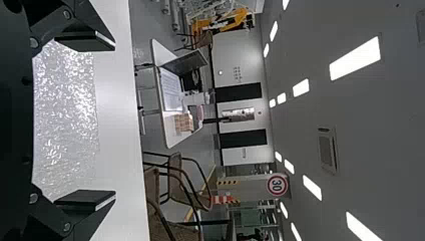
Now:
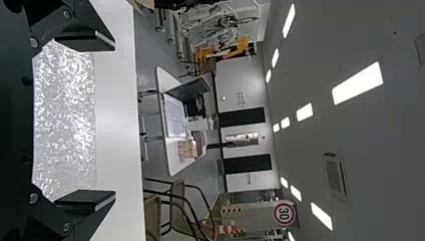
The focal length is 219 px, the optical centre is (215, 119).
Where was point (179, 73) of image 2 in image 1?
[175, 46]
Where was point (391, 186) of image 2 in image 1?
[379, 159]
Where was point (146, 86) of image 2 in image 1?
[142, 59]
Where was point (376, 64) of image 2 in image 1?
[375, 39]
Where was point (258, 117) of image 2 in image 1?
[254, 93]
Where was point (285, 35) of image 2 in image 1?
[284, 6]
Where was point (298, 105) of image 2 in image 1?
[294, 81]
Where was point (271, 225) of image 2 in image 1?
[264, 196]
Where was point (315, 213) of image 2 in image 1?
[306, 185]
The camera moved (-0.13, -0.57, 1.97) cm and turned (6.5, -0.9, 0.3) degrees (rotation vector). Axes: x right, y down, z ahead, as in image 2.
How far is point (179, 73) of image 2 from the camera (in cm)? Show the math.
In image 1: (175, 46)
Lens distortion: small
Without the rotation = (175, 46) rotated by (-6.5, 0.9, -0.3) degrees = (179, 73)
Disparity in x = 179 - 179 = 0 px, too small to triangulate
Depth by eye: about 445.6 cm
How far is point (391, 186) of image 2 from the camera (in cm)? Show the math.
In image 1: (379, 159)
Lens distortion: small
Without the rotation = (379, 159) rotated by (-6.5, 0.9, -0.3) degrees = (389, 185)
Disparity in x = 389 - 391 = -2 px, too small to triangulate
Depth by eye: about 247.1 cm
